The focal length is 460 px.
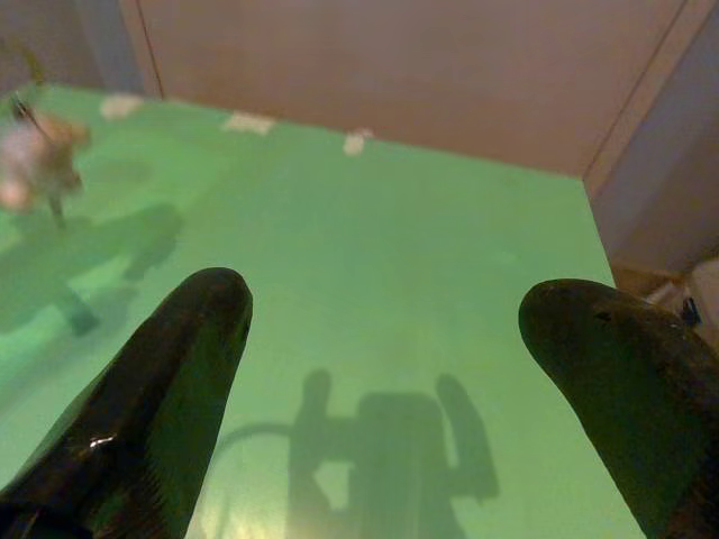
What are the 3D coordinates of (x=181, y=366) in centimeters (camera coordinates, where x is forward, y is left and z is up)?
(6.7, 2.6, -1.5)

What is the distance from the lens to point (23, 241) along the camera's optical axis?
32.8cm

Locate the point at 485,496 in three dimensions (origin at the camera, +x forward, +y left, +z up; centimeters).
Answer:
(23.5, -6.5, -12.0)

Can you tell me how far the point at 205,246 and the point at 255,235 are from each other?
4.0cm

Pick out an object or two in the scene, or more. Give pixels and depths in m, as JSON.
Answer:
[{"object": "blurred keys", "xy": [34, 170], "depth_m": 0.246}]

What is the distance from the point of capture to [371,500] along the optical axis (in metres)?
0.228

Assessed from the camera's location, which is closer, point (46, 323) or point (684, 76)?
point (46, 323)

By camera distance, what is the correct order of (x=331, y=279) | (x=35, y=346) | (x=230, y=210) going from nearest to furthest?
(x=35, y=346) < (x=331, y=279) < (x=230, y=210)

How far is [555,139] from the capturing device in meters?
0.850

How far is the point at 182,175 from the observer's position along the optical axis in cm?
41.0

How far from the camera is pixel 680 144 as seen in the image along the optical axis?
815 millimetres

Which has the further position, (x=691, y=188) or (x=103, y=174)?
(x=691, y=188)

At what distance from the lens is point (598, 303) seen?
8.0cm

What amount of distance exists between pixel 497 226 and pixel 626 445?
348 millimetres

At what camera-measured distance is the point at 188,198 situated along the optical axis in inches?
15.23

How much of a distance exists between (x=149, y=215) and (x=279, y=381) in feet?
0.620

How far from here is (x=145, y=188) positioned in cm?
39.0

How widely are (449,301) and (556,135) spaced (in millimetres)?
651
